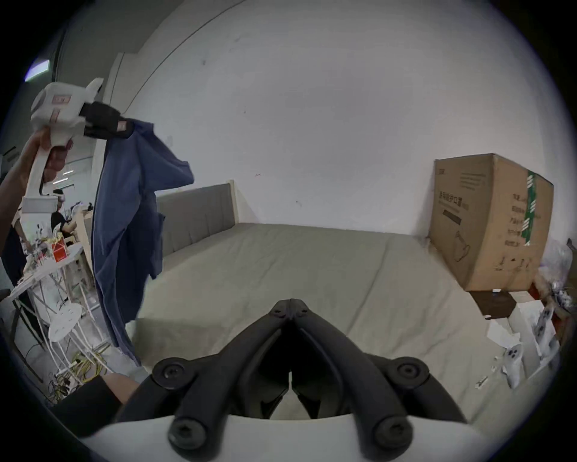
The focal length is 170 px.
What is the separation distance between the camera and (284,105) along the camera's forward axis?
39.81 inches

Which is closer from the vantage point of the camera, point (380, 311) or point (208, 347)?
point (208, 347)

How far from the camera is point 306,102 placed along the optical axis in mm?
948

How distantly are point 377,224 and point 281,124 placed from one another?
3.167 feet

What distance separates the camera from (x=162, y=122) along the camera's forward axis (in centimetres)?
159.4

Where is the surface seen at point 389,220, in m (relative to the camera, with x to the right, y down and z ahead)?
(0.658, -0.070, 0.991)

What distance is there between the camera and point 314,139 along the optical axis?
1.026 metres

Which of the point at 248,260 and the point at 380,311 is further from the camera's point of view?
the point at 248,260

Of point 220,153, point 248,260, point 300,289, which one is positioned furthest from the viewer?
point 220,153

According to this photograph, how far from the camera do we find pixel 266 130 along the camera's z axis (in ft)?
3.715

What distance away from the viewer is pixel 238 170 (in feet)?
4.416

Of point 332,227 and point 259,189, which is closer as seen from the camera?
point 332,227

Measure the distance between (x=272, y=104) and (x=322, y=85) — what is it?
39.8cm

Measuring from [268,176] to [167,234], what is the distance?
32.24 inches

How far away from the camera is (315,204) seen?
1175 mm

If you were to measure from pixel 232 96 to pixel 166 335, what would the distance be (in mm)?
1676

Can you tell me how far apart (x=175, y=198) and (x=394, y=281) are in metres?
1.227

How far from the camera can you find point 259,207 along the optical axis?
4.504 feet

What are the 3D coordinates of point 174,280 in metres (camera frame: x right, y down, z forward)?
(-0.497, 0.216, 0.620)

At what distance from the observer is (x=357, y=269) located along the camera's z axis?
0.640m

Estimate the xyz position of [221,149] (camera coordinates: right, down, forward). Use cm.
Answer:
(-60.5, -73.6, 135.3)

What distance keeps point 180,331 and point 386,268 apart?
767mm

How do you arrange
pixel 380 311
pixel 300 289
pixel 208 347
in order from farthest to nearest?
pixel 300 289 → pixel 380 311 → pixel 208 347
